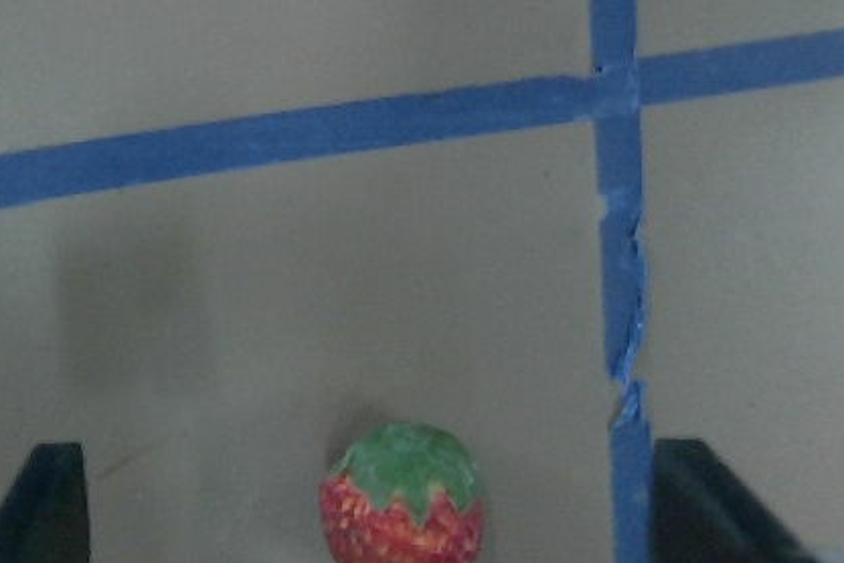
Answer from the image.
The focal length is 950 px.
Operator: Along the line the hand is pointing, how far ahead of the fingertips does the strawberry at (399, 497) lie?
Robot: ~0.014 meters.
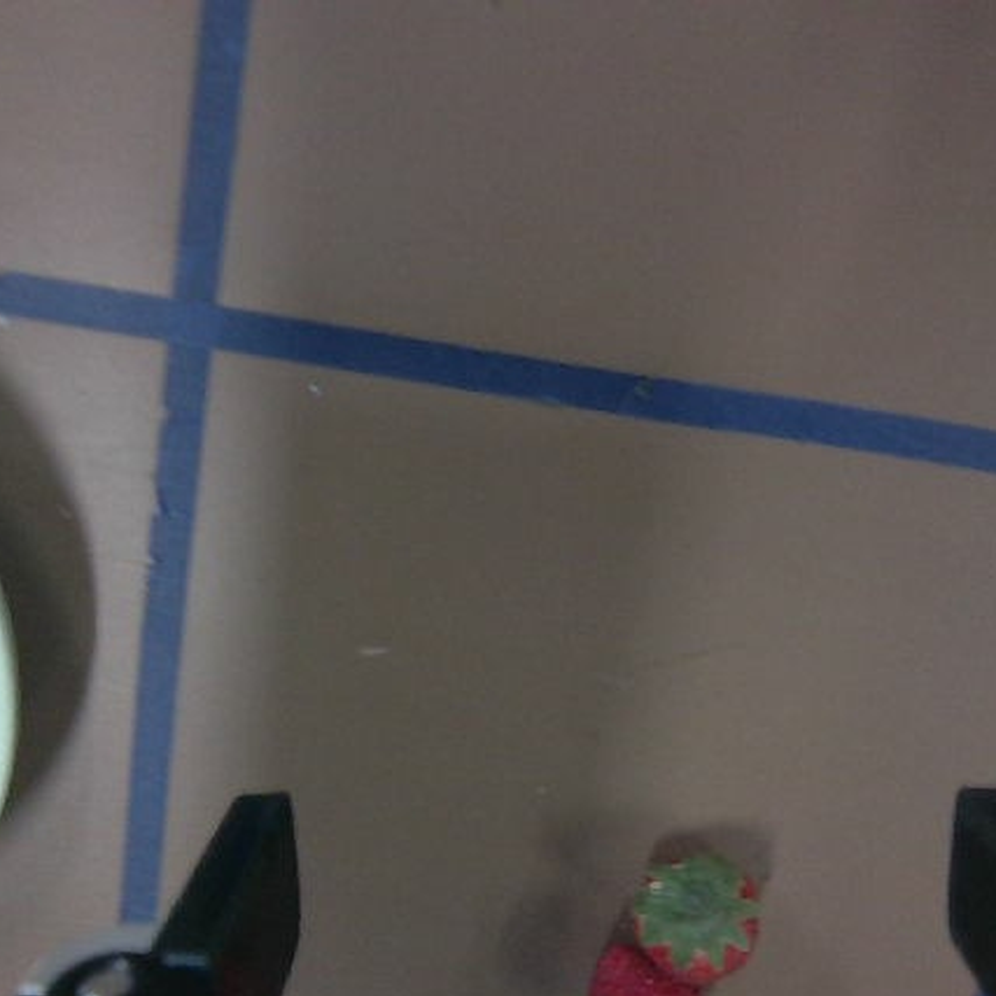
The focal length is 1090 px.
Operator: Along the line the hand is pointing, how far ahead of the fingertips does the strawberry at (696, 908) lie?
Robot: ~0.098 meters.
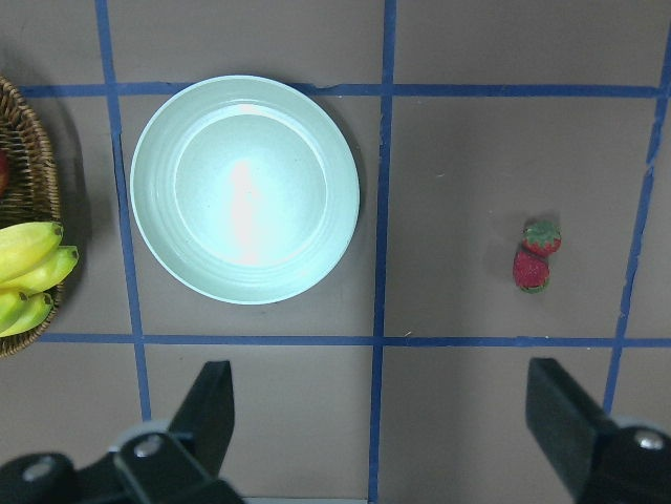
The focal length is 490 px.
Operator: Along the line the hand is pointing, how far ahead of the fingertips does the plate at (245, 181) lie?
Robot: ~0.292 meters.
